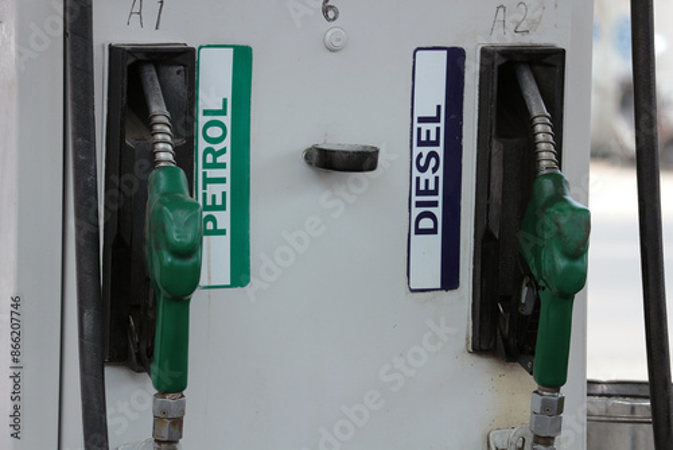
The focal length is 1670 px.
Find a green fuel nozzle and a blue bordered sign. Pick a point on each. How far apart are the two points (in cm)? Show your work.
Green fuel nozzle: pixel (551, 241), depth ~ 172.0 cm
Blue bordered sign: pixel (435, 169), depth ~ 182.7 cm
Difference in the image plane ~ 13.8 cm
Depth difference = 182.7 - 172.0 = 10.7 cm
Total distance = sqrt(difference in the image plane**2 + depth difference**2) = sqrt(13.8**2 + 10.7**2) = 17.5 cm
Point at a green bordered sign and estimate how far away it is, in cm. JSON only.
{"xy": [224, 162], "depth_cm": 176.0}
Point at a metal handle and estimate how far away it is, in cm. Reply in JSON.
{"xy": [342, 158], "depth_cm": 172.9}
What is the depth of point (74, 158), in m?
1.656
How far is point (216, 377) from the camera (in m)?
1.791
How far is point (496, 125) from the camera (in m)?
1.824
